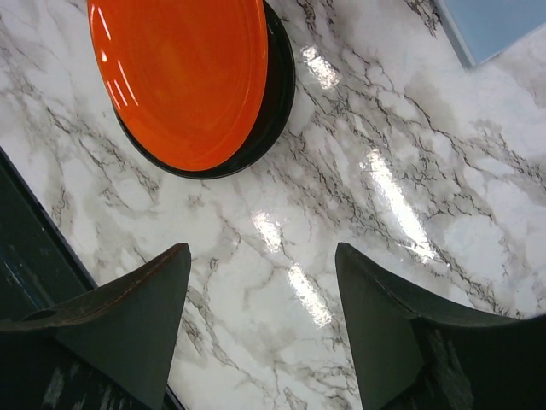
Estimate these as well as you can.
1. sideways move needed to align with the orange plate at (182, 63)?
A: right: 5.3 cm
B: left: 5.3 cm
B
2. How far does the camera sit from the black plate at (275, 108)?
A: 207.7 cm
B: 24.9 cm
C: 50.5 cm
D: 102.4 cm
B
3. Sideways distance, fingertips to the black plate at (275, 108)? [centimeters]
Right: 0.8 cm.
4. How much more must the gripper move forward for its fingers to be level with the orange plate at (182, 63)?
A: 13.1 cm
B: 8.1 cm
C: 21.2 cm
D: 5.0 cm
A
